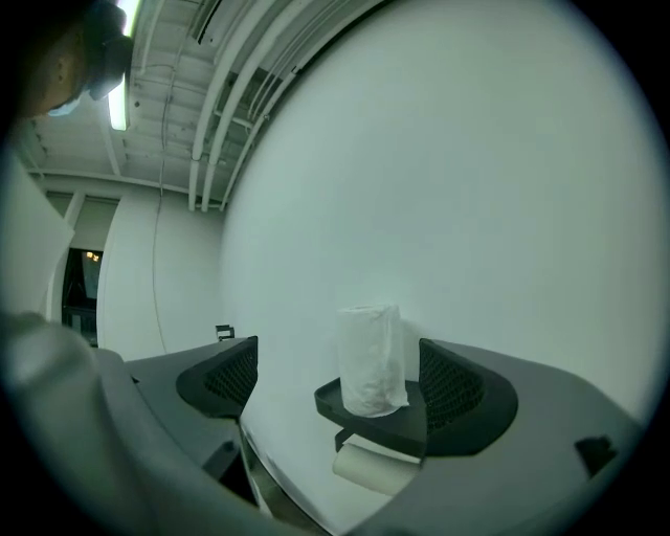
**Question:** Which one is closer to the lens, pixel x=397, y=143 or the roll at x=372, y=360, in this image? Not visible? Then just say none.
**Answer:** The roll at x=372, y=360.

